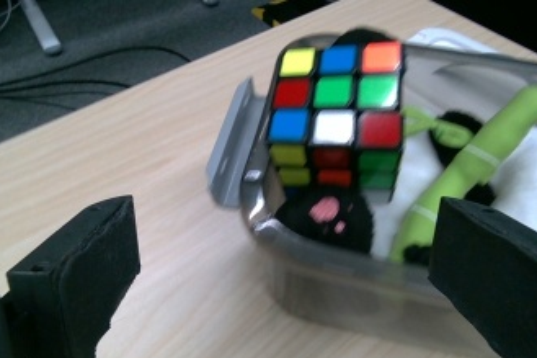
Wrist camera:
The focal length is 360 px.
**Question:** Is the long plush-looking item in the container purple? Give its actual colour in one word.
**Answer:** Green

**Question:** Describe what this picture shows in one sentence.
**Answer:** A colourful puzzle cube sits in a clear plastic container with a black soft item and a green plush-looking item on a light wooden table, with dark gripper jaws at the sides of the view.

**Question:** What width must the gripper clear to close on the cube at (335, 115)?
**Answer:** 0.06 metres

